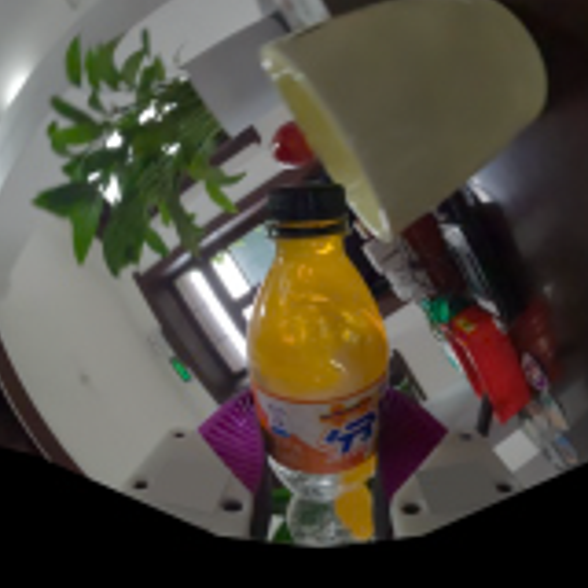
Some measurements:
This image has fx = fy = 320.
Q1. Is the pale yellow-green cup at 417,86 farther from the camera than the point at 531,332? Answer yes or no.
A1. no

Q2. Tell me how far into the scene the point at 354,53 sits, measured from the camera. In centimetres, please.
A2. 7.3 centimetres

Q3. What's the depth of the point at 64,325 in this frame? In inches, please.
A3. 99.8 inches

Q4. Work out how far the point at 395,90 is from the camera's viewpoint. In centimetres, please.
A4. 7.4 centimetres

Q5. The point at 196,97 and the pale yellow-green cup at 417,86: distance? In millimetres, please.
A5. 494 millimetres

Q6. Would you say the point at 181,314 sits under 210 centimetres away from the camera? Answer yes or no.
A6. no

